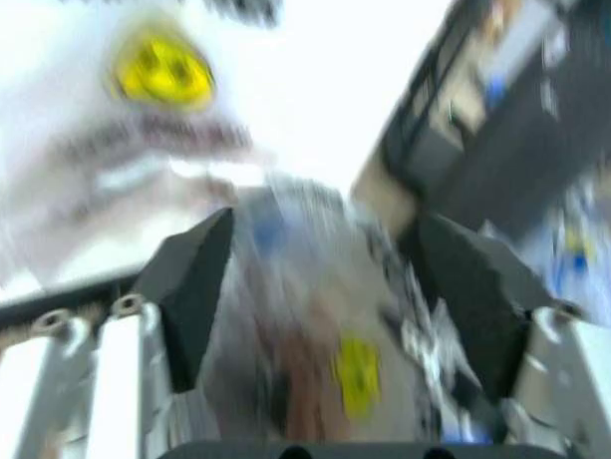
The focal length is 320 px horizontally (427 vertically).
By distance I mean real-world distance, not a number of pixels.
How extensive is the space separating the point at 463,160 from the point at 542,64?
197 millimetres

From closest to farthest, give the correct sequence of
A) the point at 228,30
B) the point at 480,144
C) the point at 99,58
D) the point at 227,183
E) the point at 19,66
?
the point at 19,66 → the point at 99,58 → the point at 228,30 → the point at 227,183 → the point at 480,144

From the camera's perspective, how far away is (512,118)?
0.679m

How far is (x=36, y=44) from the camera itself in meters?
0.237

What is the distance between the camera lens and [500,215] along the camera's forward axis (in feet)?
2.273

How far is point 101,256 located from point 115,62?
27.3 centimetres

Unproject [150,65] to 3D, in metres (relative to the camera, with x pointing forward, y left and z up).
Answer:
(0.341, 0.167, 0.132)

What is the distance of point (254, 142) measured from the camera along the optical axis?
44.1cm

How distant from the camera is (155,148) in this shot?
0.399m

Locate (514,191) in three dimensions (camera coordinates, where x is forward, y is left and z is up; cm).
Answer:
(67.6, -43.5, 6.0)

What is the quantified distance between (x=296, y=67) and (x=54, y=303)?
0.456 metres

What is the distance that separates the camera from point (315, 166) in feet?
2.178

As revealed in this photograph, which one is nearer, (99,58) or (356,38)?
(99,58)

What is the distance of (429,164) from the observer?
3.845ft

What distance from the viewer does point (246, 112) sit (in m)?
0.410

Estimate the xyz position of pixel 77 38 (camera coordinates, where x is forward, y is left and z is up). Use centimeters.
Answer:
(26.1, 18.9, 11.8)

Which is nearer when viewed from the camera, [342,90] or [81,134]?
[81,134]

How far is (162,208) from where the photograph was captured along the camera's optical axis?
0.458 metres

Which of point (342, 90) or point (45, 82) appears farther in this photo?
point (342, 90)

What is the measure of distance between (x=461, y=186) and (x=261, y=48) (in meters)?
0.560

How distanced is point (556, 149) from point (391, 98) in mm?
319

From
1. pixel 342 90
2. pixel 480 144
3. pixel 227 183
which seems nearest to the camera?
pixel 227 183

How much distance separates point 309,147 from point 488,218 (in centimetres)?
41.2
